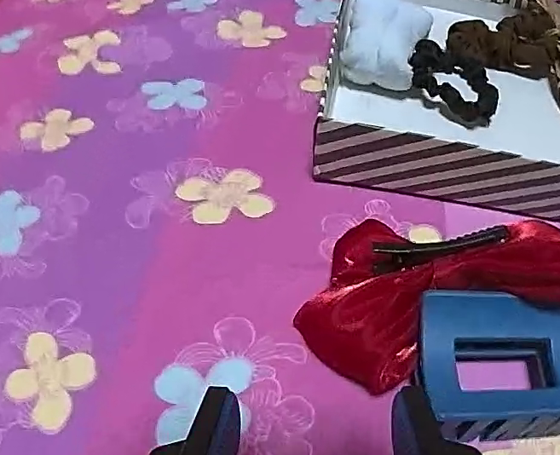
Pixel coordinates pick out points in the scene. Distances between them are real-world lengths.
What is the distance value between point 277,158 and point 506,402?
0.162 metres

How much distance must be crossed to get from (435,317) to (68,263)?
154 millimetres

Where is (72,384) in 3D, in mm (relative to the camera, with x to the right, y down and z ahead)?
(-79, 58, 180)

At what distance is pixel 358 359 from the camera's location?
178 millimetres

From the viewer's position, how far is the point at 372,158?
0.233 metres

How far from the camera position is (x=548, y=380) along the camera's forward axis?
16.6 centimetres

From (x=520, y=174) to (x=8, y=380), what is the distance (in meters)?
0.235

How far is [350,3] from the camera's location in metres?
0.338

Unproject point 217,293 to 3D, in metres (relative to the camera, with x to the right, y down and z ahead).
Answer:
(-0.025, 0.026, 0.209)

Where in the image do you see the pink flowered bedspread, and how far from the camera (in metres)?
(20, 224), 0.231 metres

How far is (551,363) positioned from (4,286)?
0.741ft

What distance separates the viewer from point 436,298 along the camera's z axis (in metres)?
0.173

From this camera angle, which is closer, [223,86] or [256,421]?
[256,421]

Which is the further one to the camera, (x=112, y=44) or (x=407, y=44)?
(x=112, y=44)

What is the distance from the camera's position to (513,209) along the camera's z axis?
0.238 meters

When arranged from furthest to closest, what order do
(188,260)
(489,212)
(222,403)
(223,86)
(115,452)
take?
(223,86), (489,212), (188,260), (115,452), (222,403)

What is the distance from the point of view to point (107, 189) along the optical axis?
9.72 inches

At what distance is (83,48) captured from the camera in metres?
0.318

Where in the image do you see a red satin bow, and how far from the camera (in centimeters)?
(372,320), 18.0 centimeters
